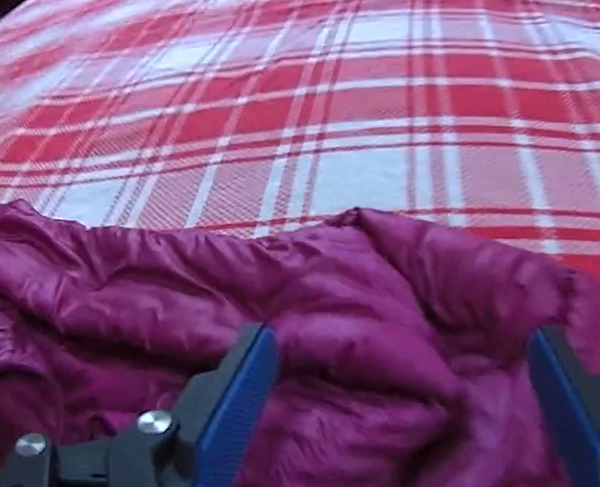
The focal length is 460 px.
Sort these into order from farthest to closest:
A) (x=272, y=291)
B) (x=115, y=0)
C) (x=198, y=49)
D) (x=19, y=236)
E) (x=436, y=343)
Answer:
(x=115, y=0) → (x=198, y=49) → (x=19, y=236) → (x=272, y=291) → (x=436, y=343)

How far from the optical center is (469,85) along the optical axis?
0.243 meters

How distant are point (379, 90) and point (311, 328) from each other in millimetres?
172

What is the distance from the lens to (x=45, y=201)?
0.833 feet

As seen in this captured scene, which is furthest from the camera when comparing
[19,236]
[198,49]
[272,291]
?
[198,49]

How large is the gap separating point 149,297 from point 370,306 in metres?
0.077

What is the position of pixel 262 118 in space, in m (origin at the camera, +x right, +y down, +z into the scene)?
(-0.023, -0.070, 0.257)

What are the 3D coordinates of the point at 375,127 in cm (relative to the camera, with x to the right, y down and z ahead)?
(3.8, -6.0, 23.1)

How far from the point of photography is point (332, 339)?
126 mm

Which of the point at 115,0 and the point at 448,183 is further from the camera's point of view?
the point at 115,0

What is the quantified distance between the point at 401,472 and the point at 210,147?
0.197 meters

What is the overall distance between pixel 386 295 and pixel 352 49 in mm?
215

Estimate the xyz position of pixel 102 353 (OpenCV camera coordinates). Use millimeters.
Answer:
(-72, 39, 152)

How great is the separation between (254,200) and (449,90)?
12.9 centimetres

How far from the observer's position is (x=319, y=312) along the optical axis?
13.8 cm

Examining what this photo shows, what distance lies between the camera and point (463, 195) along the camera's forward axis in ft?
0.622

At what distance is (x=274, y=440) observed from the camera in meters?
0.117

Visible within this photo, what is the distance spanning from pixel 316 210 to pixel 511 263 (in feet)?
0.305

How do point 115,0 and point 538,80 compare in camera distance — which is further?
point 115,0

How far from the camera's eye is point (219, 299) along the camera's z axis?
15.4cm

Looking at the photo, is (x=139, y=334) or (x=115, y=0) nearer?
(x=139, y=334)

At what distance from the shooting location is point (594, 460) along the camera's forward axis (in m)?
0.060

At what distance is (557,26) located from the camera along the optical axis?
287 mm
